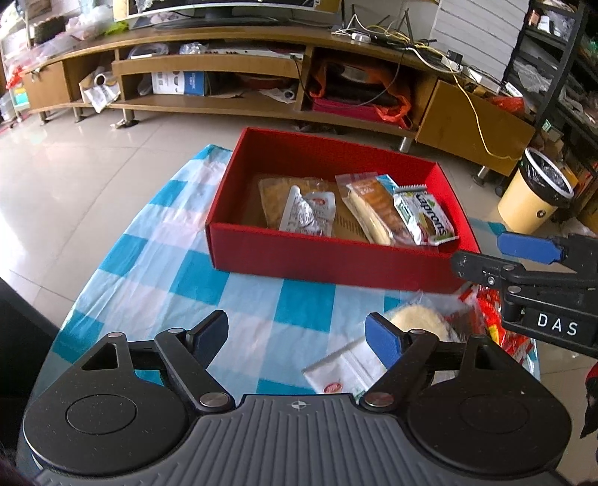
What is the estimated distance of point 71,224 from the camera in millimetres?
612

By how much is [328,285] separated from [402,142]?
85.7cm

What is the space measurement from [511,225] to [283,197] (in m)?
0.998

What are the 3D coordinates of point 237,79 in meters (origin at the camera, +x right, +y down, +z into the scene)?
(-0.236, -0.669, 0.910)

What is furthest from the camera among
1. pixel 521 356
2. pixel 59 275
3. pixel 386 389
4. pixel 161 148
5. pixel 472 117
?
pixel 161 148

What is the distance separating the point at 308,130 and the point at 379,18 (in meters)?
0.595

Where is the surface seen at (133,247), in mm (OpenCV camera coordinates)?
(-191, -6, 286)

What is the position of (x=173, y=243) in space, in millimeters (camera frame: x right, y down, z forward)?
(-141, -11, 296)

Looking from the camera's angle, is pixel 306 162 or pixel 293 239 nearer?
pixel 293 239

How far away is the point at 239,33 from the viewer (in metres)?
0.624

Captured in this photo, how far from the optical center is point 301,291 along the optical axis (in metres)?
0.284

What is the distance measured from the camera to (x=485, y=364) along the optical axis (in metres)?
0.076

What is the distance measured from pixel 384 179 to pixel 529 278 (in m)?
0.284

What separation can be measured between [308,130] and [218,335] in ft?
3.259

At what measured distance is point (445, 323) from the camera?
0.776 ft

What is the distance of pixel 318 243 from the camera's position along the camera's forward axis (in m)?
0.241

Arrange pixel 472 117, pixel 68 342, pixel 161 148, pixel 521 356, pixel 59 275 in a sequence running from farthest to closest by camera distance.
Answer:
1. pixel 161 148
2. pixel 472 117
3. pixel 59 275
4. pixel 521 356
5. pixel 68 342

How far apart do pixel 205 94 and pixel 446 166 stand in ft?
3.241

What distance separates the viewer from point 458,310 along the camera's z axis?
0.286 meters

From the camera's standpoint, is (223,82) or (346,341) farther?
(223,82)

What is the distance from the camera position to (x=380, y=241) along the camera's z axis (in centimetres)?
31.2

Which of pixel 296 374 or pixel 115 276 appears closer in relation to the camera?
pixel 296 374

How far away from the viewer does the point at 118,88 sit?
79.9 centimetres
